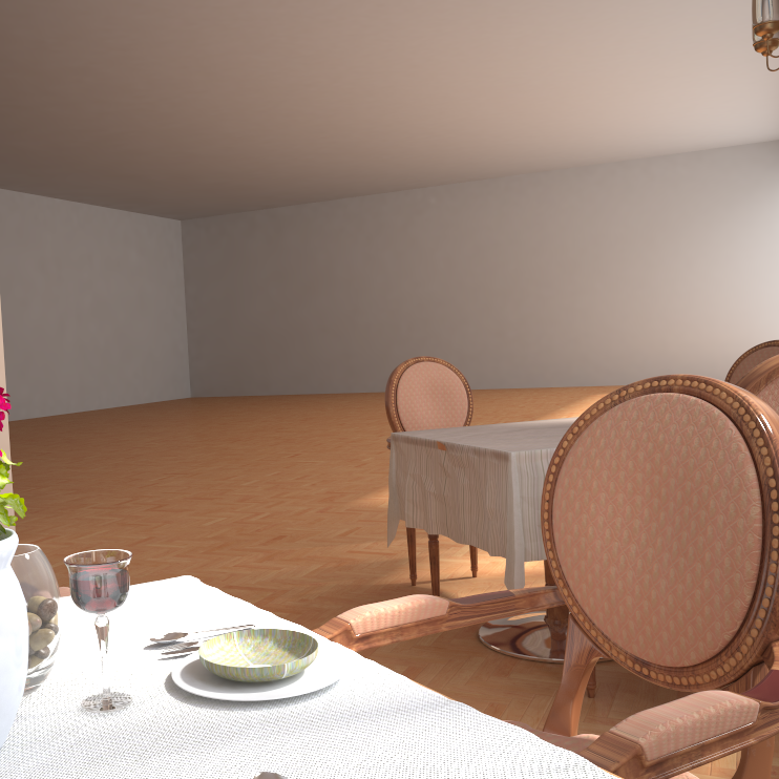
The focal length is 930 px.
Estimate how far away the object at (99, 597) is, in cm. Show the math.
Edge pixels: (98, 549), (98, 710)
True size ≈ 14.6 cm
Size in pixels = 710 - 549 = 161 px
Distance from the camera = focal length · true size / size in pixels = 930 · 14.6 / 161 = 84.3 cm
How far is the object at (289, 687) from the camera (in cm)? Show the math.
Edge pixels: (174, 683), (346, 669)
True size ≈ 16.8 cm
Size in pixels = √((346 - 174)² + (683 - 669)²) = 173 px
Distance from the camera = focal length · true size / size in pixels = 930 · 16.8 / 173 = 90.3 cm
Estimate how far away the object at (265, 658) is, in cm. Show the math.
Edge pixels: (199, 654), (316, 654)
True size ≈ 11.4 cm
Size in pixels = 316 - 199 = 117 px
Distance from the camera = focal length · true size / size in pixels = 930 · 11.4 / 117 = 90.6 cm
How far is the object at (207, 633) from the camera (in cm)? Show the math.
Edge pixels: (150, 638), (253, 627)
True size ≈ 11.5 cm
Size in pixels = √((253 - 150)² + (638 - 627)²) = 104 px
Distance from the camera = focal length · true size / size in pixels = 930 · 11.5 / 104 = 102.8 cm
